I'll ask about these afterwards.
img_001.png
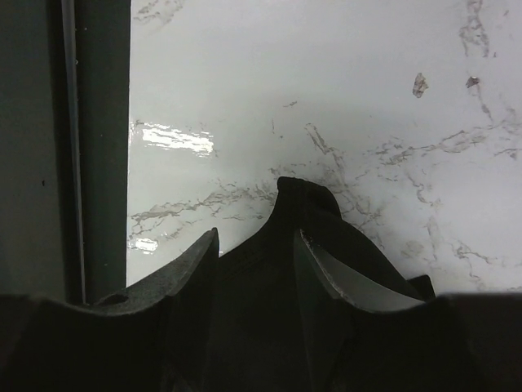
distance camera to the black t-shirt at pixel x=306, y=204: 0.159 m.
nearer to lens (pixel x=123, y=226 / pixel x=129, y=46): Pixel x=129, y=46.
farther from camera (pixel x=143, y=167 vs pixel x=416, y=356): Pixel x=143, y=167.
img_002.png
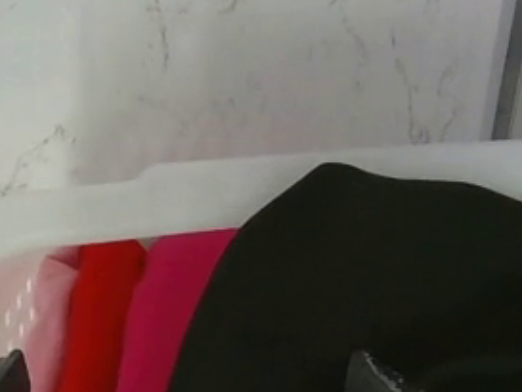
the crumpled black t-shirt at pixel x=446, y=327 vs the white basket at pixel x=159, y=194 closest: The white basket.
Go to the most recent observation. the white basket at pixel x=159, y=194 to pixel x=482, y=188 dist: 0.083 m.
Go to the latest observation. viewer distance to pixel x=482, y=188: 0.197 m.
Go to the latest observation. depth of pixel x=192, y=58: 0.275 m.
